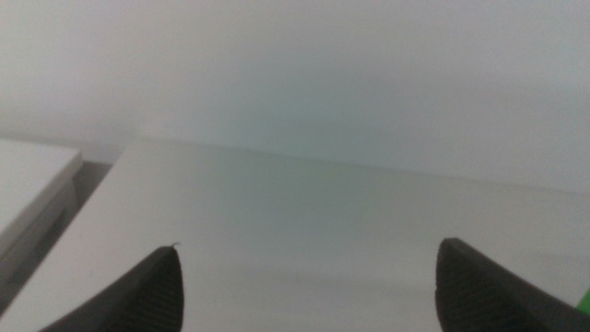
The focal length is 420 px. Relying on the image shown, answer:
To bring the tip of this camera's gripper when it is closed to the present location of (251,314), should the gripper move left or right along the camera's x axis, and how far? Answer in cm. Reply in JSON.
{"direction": "left", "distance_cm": 4.7}

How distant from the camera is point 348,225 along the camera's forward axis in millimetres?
509

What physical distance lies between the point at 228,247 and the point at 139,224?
0.335ft

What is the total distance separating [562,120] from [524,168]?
8.8cm

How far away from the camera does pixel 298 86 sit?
0.60 m

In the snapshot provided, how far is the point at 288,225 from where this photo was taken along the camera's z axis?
1.614ft

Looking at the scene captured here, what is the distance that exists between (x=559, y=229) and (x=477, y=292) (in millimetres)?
578

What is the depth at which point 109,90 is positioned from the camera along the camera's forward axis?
0.60m

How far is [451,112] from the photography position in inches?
24.11

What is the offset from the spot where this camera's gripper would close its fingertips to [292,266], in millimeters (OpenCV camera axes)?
(-11, 73, 316)

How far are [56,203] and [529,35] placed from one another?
0.65m

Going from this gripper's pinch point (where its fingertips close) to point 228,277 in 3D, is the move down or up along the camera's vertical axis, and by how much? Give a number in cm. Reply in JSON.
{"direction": "down", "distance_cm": 7.8}

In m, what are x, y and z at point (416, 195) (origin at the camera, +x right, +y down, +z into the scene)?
(0.167, 0.040, 0.598)

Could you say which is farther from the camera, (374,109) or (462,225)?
(374,109)

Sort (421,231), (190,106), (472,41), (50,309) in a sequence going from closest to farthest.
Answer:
(50,309) < (421,231) < (472,41) < (190,106)

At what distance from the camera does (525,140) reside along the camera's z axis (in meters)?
0.63

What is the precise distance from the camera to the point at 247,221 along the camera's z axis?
0.49m

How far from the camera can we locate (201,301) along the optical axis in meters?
0.38

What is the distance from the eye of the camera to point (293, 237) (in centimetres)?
47.5

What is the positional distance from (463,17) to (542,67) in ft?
0.46

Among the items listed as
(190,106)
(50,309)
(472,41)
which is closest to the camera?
(50,309)

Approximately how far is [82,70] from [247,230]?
1.122ft

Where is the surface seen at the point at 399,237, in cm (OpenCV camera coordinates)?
(12.1, 8.3, 50.2)

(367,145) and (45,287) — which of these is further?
(367,145)

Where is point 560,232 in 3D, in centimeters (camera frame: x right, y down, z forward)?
(35.3, 8.7, 56.5)

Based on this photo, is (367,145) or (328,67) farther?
(367,145)

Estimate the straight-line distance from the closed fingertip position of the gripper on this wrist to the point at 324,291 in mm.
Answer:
308
